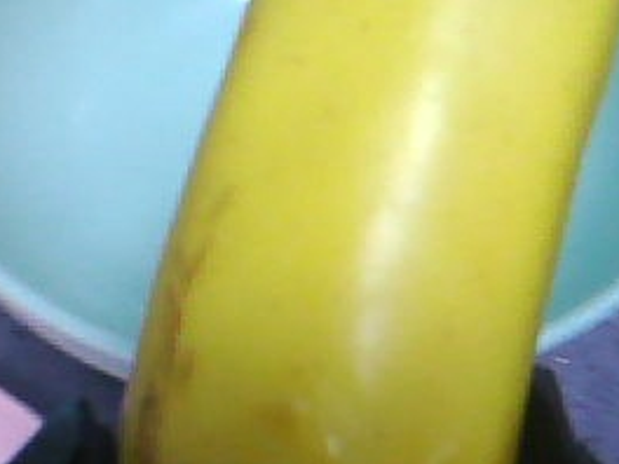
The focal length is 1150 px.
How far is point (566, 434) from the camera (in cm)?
11.1
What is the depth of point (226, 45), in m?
0.333
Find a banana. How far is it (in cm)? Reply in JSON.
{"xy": [324, 397], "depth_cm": 9.7}
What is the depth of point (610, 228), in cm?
26.3
